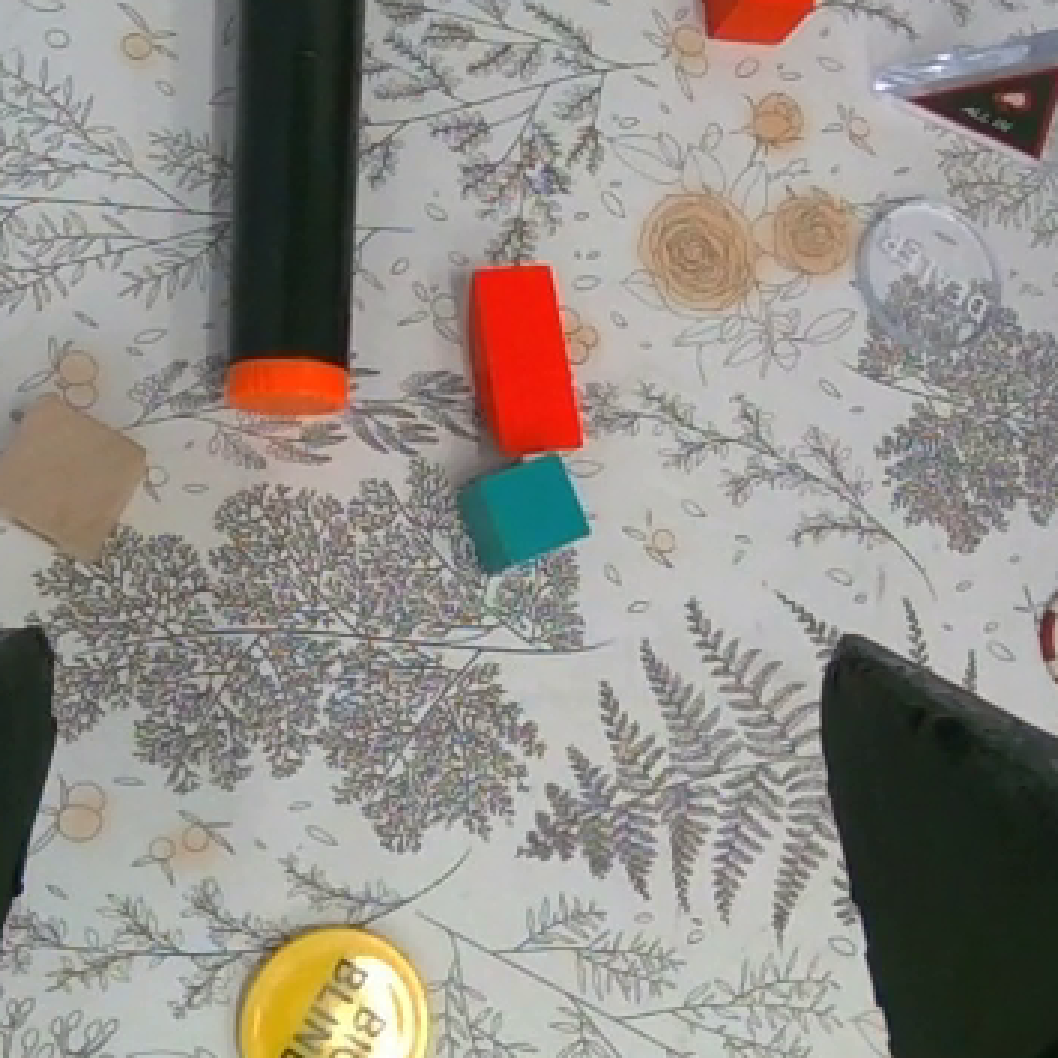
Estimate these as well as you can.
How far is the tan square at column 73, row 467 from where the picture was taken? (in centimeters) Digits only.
31.9
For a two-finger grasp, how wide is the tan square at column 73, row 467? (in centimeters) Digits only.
3.2
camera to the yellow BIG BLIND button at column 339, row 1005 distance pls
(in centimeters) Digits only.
33.4
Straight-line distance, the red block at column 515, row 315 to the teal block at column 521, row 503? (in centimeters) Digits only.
5.6
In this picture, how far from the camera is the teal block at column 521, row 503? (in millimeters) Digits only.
349
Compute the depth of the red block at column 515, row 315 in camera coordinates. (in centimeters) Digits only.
36.7
